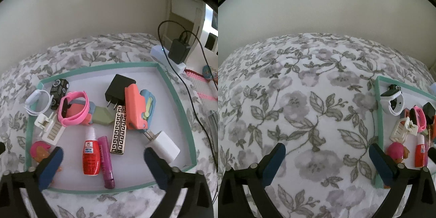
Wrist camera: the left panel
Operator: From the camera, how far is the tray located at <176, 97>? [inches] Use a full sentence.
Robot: The camera sees the tray located at <176, 97> at a depth of 6.8 inches.
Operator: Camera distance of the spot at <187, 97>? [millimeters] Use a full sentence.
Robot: From the lens, the spot at <187, 97> is about 200 millimeters away.
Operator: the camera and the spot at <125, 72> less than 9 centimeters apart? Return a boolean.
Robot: False
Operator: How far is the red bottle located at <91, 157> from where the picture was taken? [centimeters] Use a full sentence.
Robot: The depth of the red bottle located at <91, 157> is 13.2 centimeters.
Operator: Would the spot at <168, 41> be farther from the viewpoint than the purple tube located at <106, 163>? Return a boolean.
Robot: True
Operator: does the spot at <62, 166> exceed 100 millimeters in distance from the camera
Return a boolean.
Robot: True
